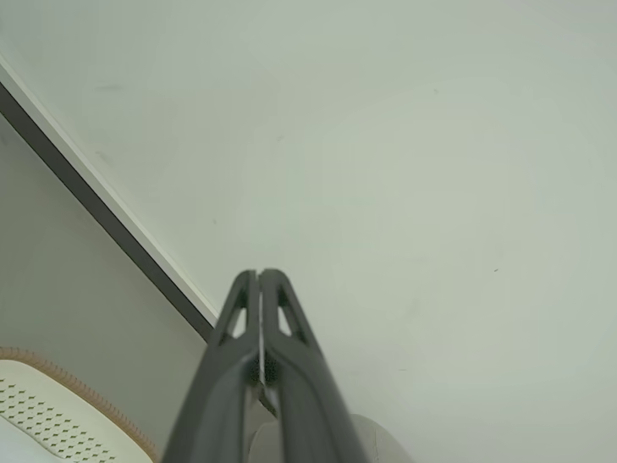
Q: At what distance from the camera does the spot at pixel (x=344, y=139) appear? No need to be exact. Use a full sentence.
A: By my estimate, the spot at pixel (x=344, y=139) is 66 centimeters from the camera.
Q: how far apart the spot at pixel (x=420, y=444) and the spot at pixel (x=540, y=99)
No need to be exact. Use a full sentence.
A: The spot at pixel (x=420, y=444) and the spot at pixel (x=540, y=99) sit about 85 centimeters from each other.
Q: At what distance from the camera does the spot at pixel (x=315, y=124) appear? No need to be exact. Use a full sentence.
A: The z-distance from the camera to the spot at pixel (x=315, y=124) is 65 centimeters.
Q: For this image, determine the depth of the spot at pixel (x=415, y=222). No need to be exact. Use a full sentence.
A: The spot at pixel (x=415, y=222) has a depth from the camera of 74 centimeters.
